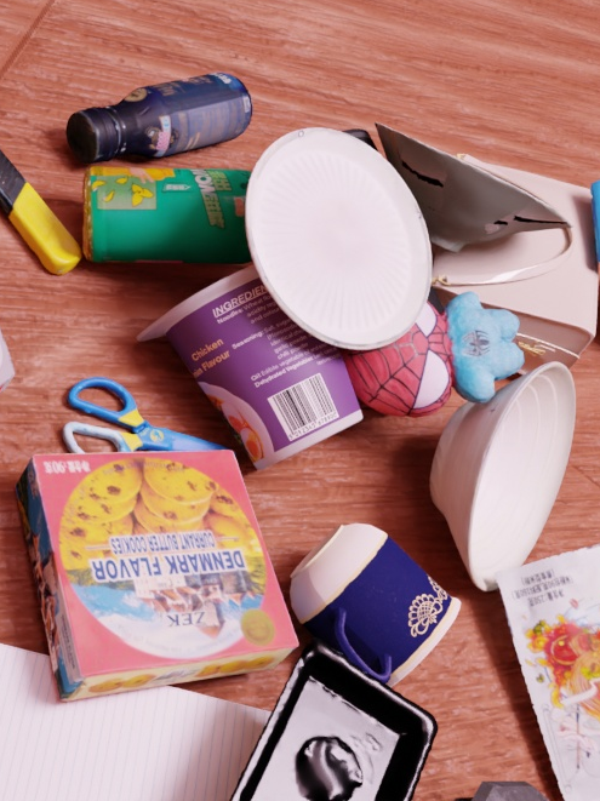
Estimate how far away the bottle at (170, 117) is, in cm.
87.4
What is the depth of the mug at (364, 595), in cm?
71.5
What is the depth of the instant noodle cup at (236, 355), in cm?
77.4
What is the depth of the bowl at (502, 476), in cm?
82.9
